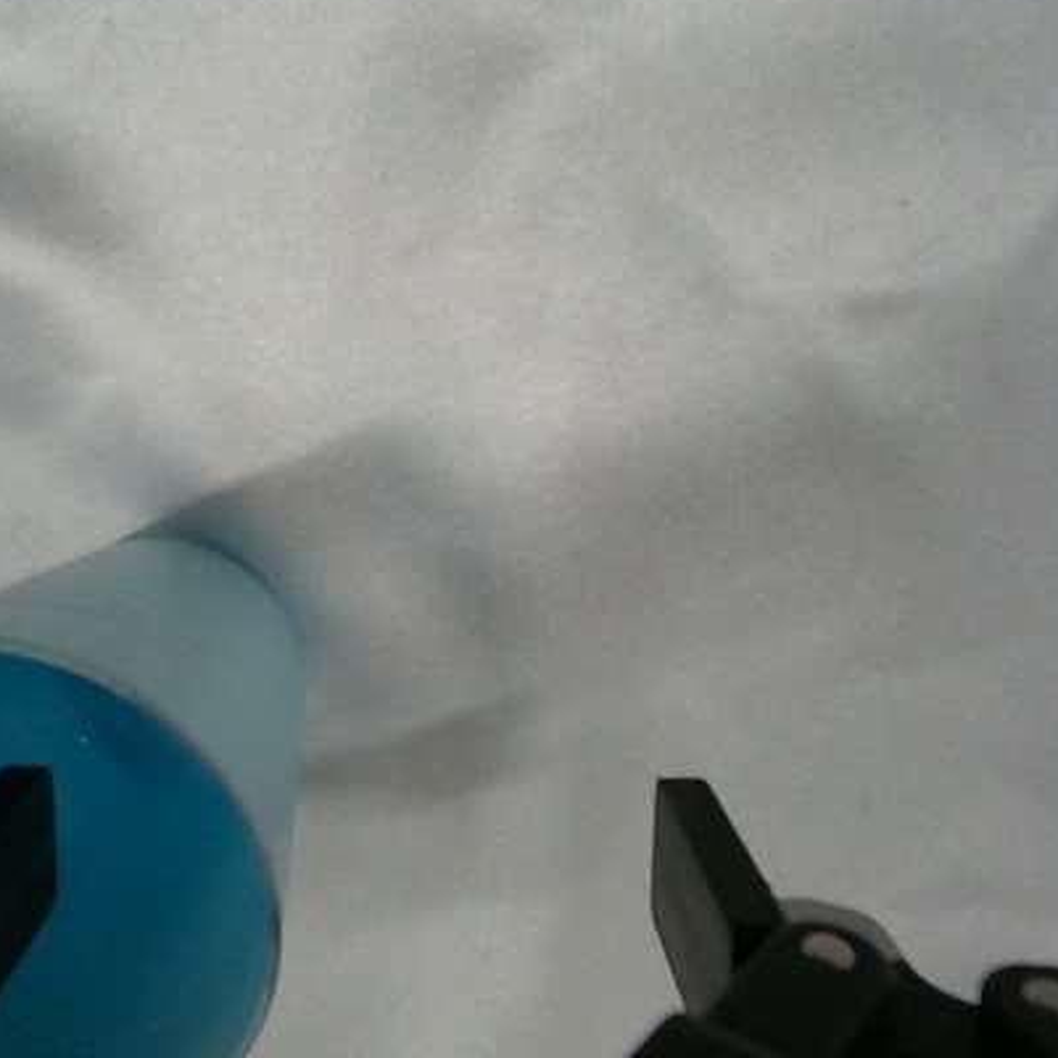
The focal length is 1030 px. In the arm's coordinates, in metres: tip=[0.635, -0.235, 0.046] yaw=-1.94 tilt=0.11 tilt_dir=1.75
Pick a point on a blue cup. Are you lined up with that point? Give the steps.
Blue cup: pixel (133, 668)
Spot straight below the gripper: (392, 705)
Gap right in the image ≈ -0.025 m
Gap up in the image ≈ 0.035 m
Image right, in the arm's axes = (cos(yaw), sin(yaw)) = (cos(-1.94), sin(-1.94)) = (-0.361, -0.933)
Image up, in the arm's axes = (-sin(yaw), cos(yaw)) = (0.933, -0.361)
Move = gap right × image right + gap up × image up = -0.025 × (-0.361, -0.933) + 0.035 × (0.933, -0.361) = (0.042, 0.011) m
Target = tip + move = (0.635, -0.235) + (0.042, 0.011) = (0.677, -0.224) m
Distance to move = √(0.042² + 0.011²) = 0.043 m
Lined up (within 0.02 m)? 0.043 ≥ 0.02, so no
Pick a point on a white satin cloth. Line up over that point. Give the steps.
White satin cloth: pixel (655, 238)
Spot straight below the gripper: (392, 705)
Gap right in the image ≈ 0.052 m
Gap up in the image ≈ 0.093 m
Image right, in the arm's axes = (cos(yaw), sin(yaw)) = (cos(-1.94), sin(-1.94)) = (-0.361, -0.933)
Image up, in the arm's axes = (-sin(yaw), cos(yaw)) = (0.933, -0.361)
Move = gap right × image right + gap up × image up = 0.052 × (-0.361, -0.933) + 0.093 × (0.933, -0.361) = (0.068, -0.082) m
Target = tip + move = (0.635, -0.235) + (0.068, -0.082) = (0.703, -0.317) m
Distance to move = √(0.068² + (-0.082)²) = 0.107 m
Lined up before moving (within 0.02 m)? 0.107 ≥ 0.02, so no
